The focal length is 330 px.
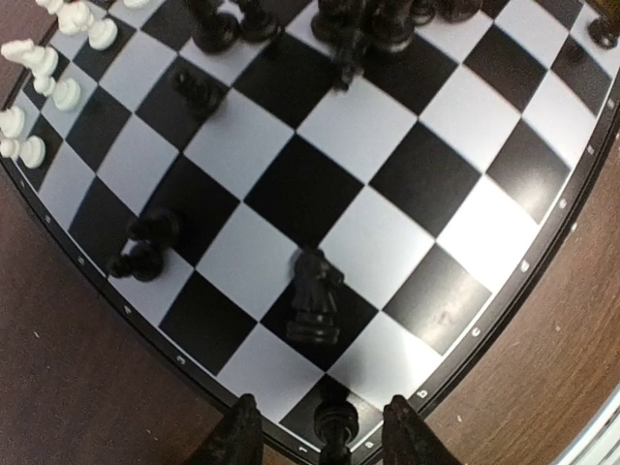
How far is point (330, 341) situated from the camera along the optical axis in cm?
11.2

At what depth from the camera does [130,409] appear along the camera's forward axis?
141mm

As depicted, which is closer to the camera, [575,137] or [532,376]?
[575,137]

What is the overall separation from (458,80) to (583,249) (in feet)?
0.33

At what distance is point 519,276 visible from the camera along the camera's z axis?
0.358 feet

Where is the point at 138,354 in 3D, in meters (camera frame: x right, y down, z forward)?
(-0.089, 0.055, 0.139)

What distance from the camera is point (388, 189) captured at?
0.364 feet

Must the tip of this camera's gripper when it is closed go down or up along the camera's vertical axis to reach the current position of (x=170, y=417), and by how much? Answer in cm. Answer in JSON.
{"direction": "down", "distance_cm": 3.7}

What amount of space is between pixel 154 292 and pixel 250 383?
0.173 feet

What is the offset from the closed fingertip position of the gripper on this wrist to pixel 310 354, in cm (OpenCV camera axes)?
(-0.4, -1.2, 2.3)

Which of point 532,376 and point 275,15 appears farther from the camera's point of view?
point 532,376

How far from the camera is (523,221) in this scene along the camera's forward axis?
0.354 ft

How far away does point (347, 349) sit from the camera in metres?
0.12

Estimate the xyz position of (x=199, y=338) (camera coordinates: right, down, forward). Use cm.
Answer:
(-4.7, 3.8, 11.9)

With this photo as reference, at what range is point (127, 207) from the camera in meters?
0.12

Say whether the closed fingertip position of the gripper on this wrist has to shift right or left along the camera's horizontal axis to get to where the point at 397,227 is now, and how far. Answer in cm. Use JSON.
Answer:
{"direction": "right", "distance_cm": 2.6}

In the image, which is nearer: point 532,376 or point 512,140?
point 512,140

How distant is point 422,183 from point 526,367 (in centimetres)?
10.3

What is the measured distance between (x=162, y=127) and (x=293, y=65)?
0.187 ft

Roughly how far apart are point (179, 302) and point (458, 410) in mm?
132

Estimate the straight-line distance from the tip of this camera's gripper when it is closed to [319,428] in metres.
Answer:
0.03

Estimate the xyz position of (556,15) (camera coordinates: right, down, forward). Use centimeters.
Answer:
(11.4, -10.8, 10.1)

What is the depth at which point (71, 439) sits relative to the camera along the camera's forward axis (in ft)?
0.48

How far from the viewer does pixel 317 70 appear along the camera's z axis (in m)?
0.11

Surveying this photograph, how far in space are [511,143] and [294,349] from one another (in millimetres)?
114
